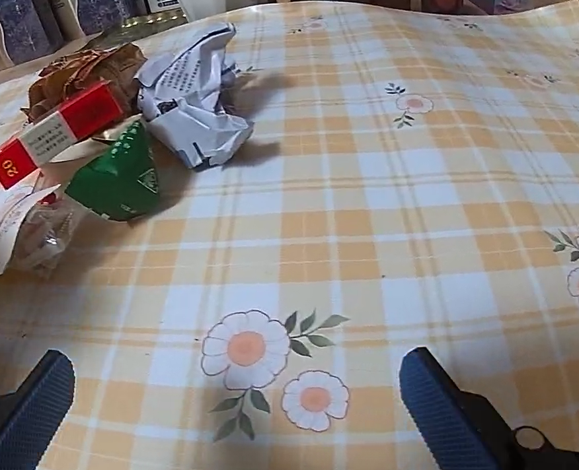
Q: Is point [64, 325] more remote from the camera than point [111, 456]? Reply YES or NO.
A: YES
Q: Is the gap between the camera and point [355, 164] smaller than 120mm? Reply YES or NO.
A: NO
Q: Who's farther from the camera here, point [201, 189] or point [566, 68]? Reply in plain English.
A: Point [566, 68] is deeper.
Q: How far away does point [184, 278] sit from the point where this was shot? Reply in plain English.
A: It's roughly 204mm from the lens.
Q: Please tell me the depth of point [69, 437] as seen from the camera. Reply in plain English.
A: That's 145mm.
